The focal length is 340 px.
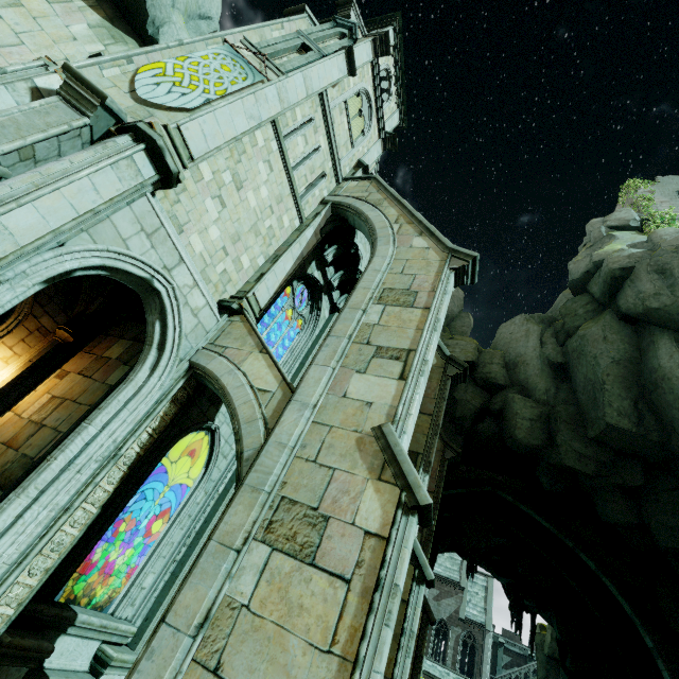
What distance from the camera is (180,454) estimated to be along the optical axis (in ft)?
37.4

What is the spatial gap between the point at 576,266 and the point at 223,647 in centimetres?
2002

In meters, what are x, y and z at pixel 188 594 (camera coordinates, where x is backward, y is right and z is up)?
(-4.40, -1.96, -3.31)

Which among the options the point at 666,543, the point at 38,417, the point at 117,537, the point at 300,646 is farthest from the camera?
the point at 666,543

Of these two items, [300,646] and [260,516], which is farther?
[260,516]

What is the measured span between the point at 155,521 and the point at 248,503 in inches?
261

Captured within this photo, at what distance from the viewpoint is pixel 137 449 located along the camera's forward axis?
6.82 metres

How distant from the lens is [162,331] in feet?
24.7

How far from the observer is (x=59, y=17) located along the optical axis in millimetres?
10172

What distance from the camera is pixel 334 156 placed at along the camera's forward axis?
13.8 m

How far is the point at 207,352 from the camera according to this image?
26.3 feet

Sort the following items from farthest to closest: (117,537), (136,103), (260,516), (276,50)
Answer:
(276,50) → (117,537) → (136,103) → (260,516)

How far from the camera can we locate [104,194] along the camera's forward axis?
5699 mm

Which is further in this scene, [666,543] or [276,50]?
[666,543]

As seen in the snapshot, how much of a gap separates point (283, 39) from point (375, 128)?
7422 millimetres

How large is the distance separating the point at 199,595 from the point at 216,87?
10212mm

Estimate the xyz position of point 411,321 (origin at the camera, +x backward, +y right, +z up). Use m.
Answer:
(-7.41, 1.56, 0.38)

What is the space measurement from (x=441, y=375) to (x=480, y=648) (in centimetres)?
4755

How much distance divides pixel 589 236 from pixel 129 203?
23.1 meters

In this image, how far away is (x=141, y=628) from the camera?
26.1 ft

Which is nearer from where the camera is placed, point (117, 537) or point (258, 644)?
point (258, 644)

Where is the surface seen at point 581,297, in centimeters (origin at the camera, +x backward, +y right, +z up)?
(-1661, 1186, 205)

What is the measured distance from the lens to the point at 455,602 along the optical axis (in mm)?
43750
